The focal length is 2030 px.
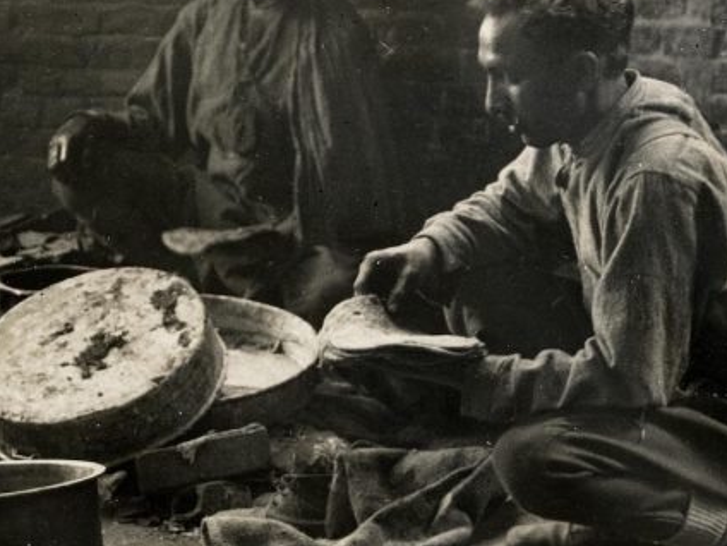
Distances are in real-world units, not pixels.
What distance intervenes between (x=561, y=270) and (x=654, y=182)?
0.82 metres

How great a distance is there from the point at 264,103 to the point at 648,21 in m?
1.43

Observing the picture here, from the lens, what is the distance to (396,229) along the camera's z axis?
757 cm

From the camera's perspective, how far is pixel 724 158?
185 inches

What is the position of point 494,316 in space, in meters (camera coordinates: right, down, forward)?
(0.34, 0.11, 5.40)

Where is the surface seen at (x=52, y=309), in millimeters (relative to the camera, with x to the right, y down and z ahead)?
(-900, 108, 5844)

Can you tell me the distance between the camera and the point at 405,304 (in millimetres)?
5197

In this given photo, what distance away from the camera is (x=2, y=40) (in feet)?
28.0

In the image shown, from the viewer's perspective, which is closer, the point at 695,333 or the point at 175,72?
the point at 695,333

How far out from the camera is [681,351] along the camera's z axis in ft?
15.2

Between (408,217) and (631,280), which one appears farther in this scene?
(408,217)

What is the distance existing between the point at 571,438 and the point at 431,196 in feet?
10.4

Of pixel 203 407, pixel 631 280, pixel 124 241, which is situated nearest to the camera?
pixel 631 280

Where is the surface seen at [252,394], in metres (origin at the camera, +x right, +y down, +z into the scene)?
(-0.32, 0.35, 5.82)

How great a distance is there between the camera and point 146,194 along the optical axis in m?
7.72

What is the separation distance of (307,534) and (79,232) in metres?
2.47

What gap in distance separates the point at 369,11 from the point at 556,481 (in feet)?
11.4

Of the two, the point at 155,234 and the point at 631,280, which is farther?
the point at 155,234

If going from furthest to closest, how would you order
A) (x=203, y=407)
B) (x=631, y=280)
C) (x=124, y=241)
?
(x=124, y=241) > (x=203, y=407) > (x=631, y=280)

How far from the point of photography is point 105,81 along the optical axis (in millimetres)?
8391

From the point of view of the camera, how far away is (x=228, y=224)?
765 cm

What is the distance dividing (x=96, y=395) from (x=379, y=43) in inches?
114

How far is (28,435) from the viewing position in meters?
5.37
